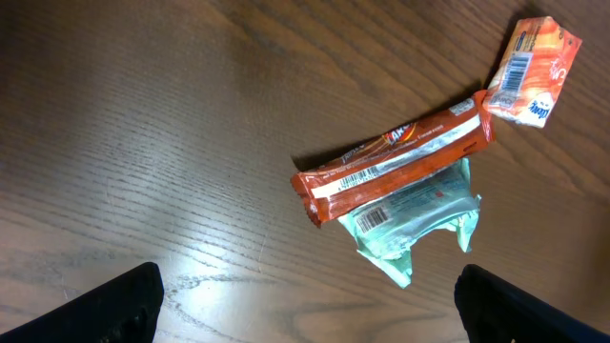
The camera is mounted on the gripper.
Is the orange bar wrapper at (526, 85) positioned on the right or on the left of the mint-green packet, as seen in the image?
right
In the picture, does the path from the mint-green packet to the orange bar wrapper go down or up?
up
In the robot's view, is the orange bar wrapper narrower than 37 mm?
no
